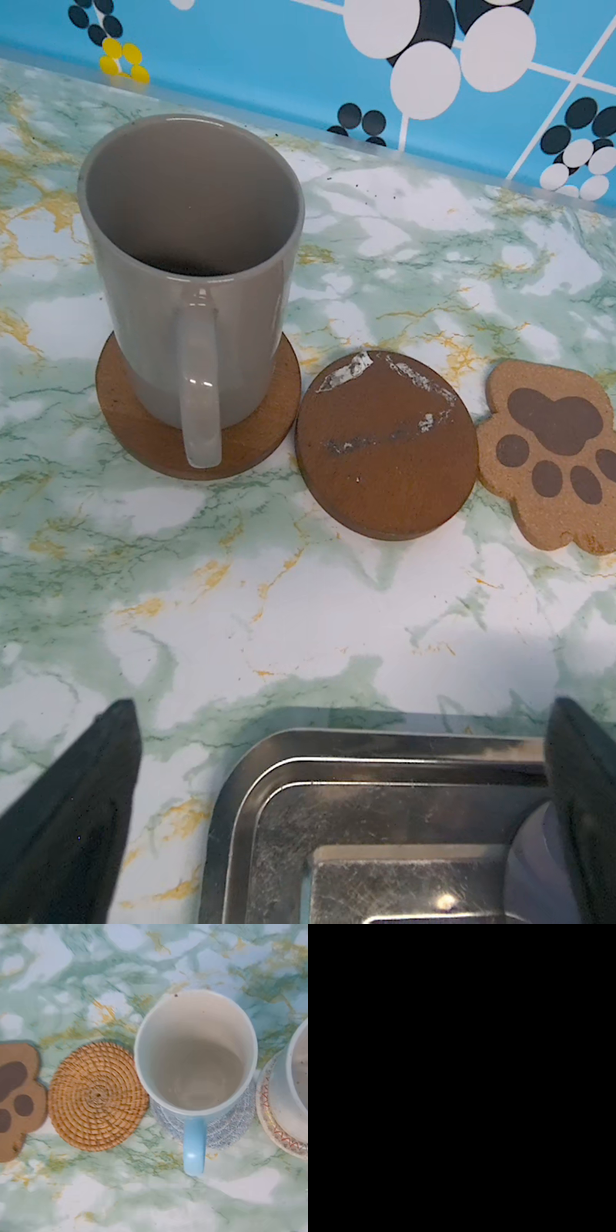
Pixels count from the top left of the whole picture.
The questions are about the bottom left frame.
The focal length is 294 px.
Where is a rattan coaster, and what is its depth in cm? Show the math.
Position in the image: (99, 1096)
Endpoints: (75, 1050), (115, 1146)
Size in pixels = √((115 − 75)² + (1146 − 1050)²) = 104 px
Real size ≈ 10.7 cm
Depth = focal length × real size ÷ size in pixels = 294 × 10.7 ÷ 104 = 30.2 cm
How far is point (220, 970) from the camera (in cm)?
33.2
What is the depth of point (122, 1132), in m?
0.293
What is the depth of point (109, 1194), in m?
0.286
